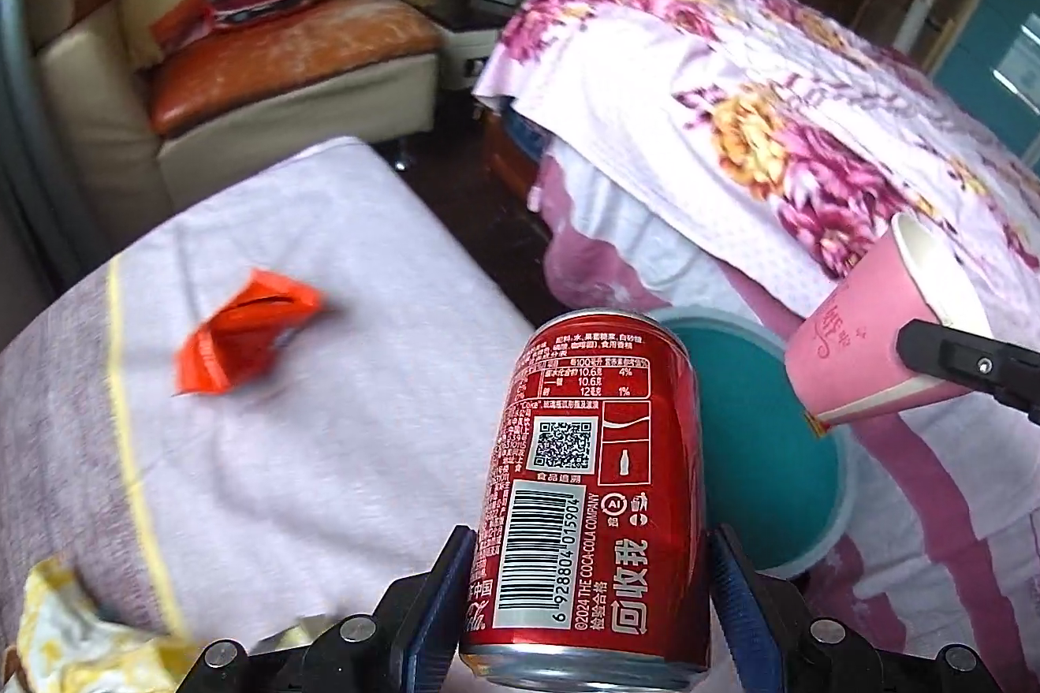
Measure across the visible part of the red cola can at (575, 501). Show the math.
Physical size ≈ 4.8 cm
Opposite edges: (485, 498), (704, 507)
Apparent size = √((704 - 485)² + (507 - 498)²) = 219 px
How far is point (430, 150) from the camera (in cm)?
113.8
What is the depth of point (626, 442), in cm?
10.3
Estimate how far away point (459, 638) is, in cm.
8.9
